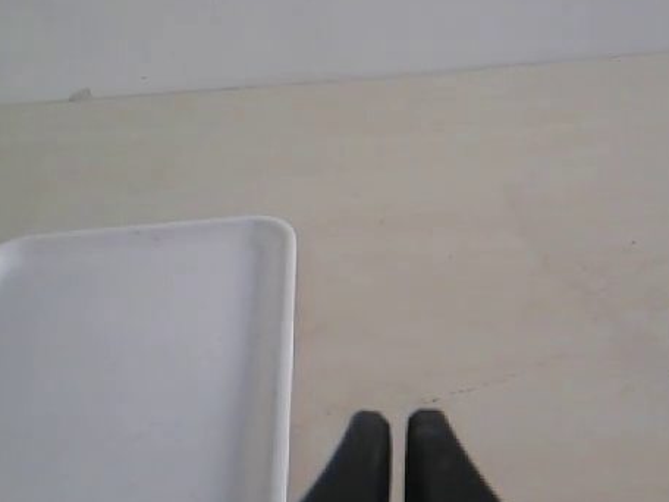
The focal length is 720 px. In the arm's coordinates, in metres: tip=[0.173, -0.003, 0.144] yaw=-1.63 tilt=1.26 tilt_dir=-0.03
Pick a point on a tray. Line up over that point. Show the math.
Tray: pixel (100, 386)
Where the gripper would land: below the image
Gap right in the image ~ -0.159 m
Gap up in the image ~ 0.170 m
Image right, in the arm's axes = (cos(yaw), sin(yaw)) = (cos(-1.63), sin(-1.63)) = (-0.059, -0.998)
Image up, in the arm's axes = (-sin(yaw), cos(yaw)) = (0.998, -0.059)
Move = gap right * image right + gap up * image up = -0.159 * (-0.059, -0.998) + 0.170 * (0.998, -0.059) = (0.179, 0.149) m
Goal = tip + move = (0.173, -0.003) + (0.179, 0.149) = (0.352, 0.146) m
Length of the move = sqrt(0.179**2 + 0.149**2) = 0.233 m
Lined up before moving (within 0.02 m)? 0.233 >= 0.02, so no
